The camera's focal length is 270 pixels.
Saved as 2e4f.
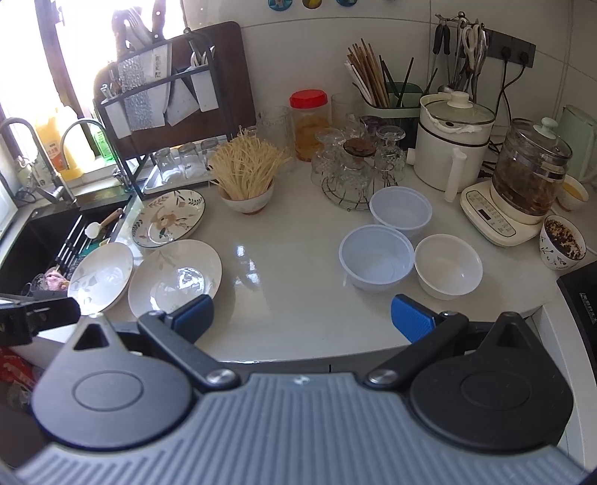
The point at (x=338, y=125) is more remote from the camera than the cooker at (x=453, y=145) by 18.0 centimetres.
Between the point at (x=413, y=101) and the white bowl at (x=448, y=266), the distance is 43.1 centimetres.
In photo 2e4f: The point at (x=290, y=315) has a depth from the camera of 41.0 centimetres.
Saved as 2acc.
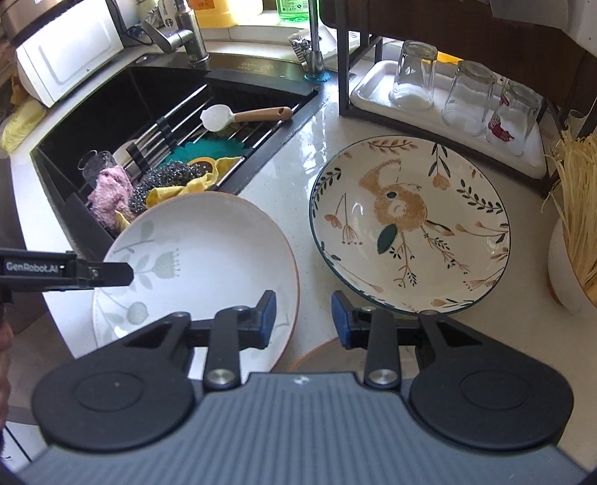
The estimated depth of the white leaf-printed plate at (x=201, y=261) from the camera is 24.3 centimetres.
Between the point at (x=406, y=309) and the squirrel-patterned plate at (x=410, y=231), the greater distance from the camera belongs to the squirrel-patterned plate at (x=410, y=231).
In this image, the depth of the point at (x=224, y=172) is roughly 32.2 centimetres.
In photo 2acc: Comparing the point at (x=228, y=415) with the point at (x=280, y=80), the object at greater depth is the point at (x=280, y=80).
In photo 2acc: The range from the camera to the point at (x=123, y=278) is 17.5 centimetres.
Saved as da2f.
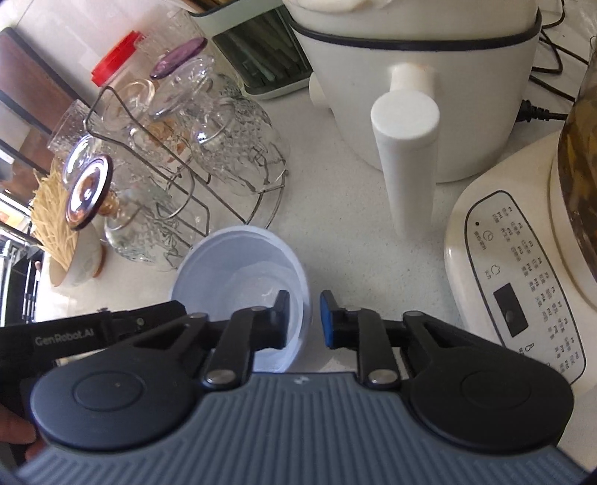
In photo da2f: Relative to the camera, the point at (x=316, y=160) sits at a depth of 25.5 centimetres.
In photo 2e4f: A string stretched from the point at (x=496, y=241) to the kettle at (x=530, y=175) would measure 14.5 centimetres.
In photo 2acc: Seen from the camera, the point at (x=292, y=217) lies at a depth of 26.2 centimetres.
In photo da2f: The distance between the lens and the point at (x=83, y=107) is 26.3 centimetres.
